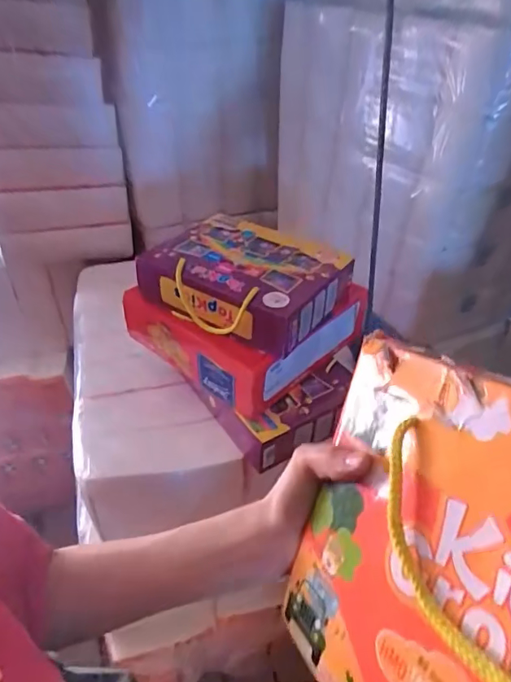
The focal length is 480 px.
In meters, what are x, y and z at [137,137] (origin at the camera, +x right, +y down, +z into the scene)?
(-0.276, -0.475, 1.126)

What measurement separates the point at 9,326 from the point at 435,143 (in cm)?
100.6

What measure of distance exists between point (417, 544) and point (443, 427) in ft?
0.185

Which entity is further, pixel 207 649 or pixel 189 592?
pixel 207 649

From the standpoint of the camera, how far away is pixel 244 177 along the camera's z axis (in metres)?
1.232

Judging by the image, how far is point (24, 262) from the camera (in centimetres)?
105.1

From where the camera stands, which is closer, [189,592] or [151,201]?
[189,592]

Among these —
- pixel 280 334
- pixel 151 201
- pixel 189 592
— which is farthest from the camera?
pixel 151 201

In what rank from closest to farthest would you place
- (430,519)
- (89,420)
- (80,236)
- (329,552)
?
(430,519), (329,552), (89,420), (80,236)

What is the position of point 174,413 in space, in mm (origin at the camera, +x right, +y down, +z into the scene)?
(-124, 111, 740)

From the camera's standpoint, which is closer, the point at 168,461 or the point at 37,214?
the point at 168,461

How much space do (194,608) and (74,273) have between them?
0.799 meters

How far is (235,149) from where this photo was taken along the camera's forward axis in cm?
112.4

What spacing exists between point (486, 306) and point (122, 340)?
63.1cm

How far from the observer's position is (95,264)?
3.510ft

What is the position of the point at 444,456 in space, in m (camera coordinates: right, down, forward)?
(0.088, 0.054, 0.224)

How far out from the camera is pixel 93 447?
0.696 meters

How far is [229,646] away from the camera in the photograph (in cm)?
105.3

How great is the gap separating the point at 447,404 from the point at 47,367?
3.869 ft

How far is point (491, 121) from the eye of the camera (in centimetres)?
57.5

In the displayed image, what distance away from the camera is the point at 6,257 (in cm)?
104.1

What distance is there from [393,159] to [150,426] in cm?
52.6

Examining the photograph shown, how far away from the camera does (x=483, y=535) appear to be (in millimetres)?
201
